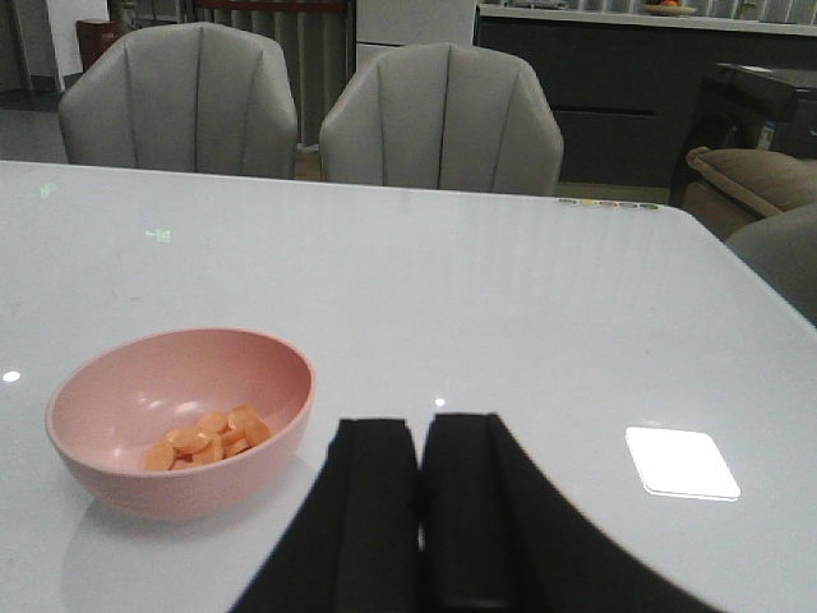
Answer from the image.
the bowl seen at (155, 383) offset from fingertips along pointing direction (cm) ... 23.0
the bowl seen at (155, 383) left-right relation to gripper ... left
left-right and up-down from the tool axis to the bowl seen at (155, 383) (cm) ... 15.1 to the left / 11.0 down
